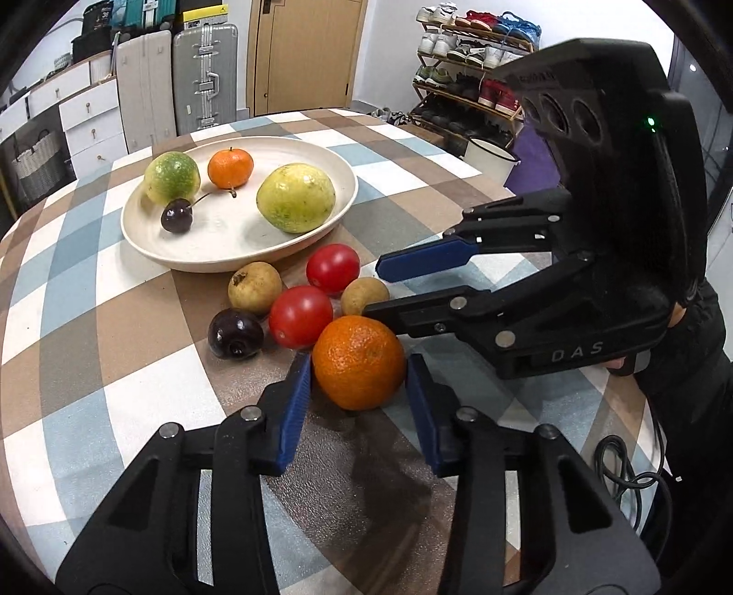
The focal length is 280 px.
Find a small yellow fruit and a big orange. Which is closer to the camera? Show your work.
Small yellow fruit: at (362, 292), depth ≈ 14.0 cm
Big orange: at (357, 354), depth ≈ 9.9 cm
Comparison: 9.9 < 14.0
Closer to the camera: big orange
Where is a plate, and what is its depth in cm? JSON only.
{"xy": [227, 236], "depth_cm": 18.8}
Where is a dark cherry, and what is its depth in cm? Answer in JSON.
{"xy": [235, 331], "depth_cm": 12.1}
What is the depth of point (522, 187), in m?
1.172
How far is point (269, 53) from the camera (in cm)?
146.8
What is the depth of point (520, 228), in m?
0.135
